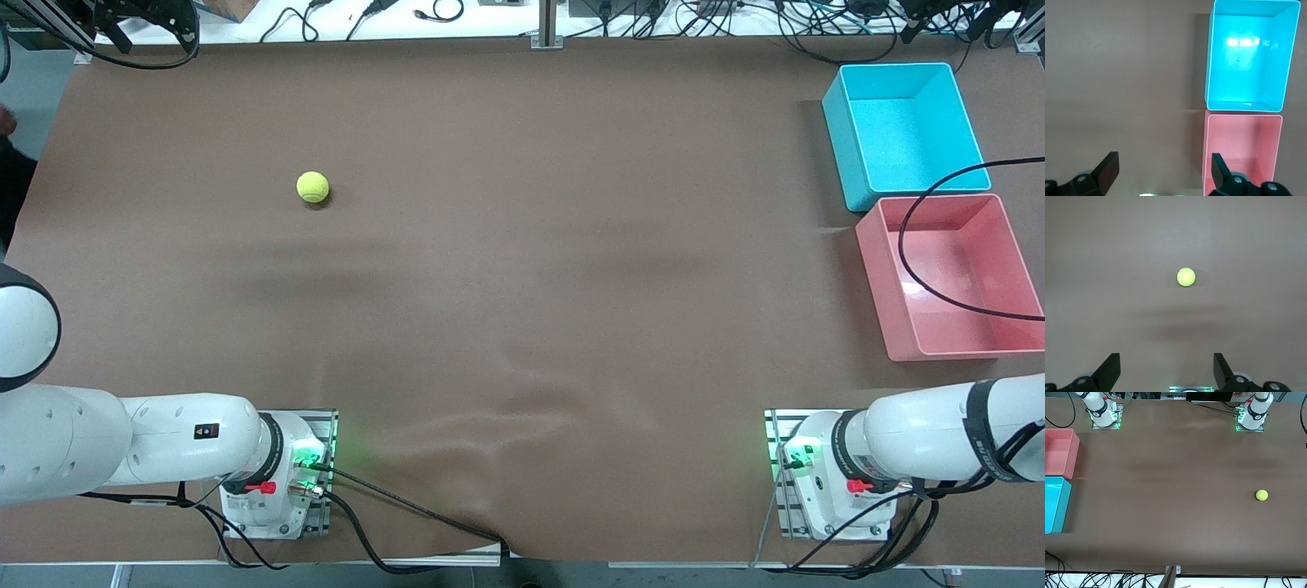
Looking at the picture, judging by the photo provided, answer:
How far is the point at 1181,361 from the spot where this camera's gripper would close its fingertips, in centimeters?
51.5

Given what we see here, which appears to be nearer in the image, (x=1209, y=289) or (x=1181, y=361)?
(x=1209, y=289)

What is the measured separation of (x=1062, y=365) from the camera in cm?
66.0

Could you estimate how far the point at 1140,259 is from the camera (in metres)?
0.586

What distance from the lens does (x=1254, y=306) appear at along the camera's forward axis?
0.597 m

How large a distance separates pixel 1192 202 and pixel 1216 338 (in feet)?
1.668

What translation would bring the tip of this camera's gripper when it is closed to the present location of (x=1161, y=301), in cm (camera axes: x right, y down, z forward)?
(-5.0, -4.2, 44.2)

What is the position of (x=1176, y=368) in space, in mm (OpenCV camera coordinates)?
(-3, 295, 643)

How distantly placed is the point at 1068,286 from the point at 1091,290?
0.302 feet

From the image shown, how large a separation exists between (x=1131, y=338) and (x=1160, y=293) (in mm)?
218

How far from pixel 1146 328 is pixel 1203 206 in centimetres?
49.5

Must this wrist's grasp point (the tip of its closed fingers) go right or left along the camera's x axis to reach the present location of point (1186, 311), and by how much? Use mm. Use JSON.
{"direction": "right", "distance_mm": 47}

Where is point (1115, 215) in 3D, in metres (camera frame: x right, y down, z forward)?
(-0.223, -0.288, 0.565)

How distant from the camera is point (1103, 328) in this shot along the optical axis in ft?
2.068

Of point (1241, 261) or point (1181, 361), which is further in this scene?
point (1181, 361)

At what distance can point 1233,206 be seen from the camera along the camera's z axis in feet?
1.788

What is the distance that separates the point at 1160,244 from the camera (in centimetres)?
57.6

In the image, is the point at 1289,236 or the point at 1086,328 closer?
the point at 1289,236

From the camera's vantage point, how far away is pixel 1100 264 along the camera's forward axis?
0.593 m

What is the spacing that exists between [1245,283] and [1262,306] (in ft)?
0.362

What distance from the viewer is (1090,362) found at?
2.149ft

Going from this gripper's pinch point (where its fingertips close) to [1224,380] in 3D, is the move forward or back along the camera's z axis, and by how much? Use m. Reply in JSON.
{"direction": "back", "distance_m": 0.050}

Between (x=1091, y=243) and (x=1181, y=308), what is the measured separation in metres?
0.415

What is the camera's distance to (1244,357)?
62.7 cm

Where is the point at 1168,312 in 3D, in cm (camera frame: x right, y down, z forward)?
(-3.6, 6.6, 61.2)
